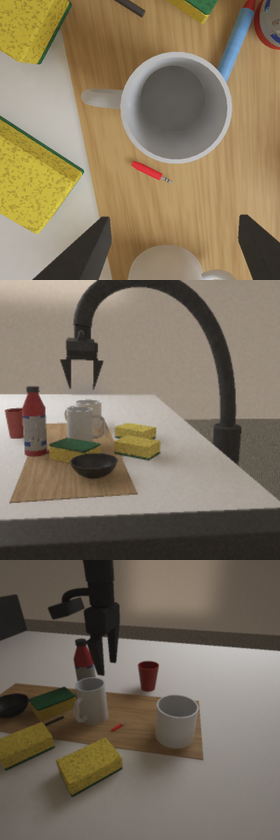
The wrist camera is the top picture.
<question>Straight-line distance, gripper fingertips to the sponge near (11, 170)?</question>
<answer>0.189m</answer>
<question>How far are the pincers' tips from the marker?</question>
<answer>0.185m</answer>
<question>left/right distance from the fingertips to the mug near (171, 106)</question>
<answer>left 0.002m</answer>
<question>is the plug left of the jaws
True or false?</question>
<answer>true</answer>
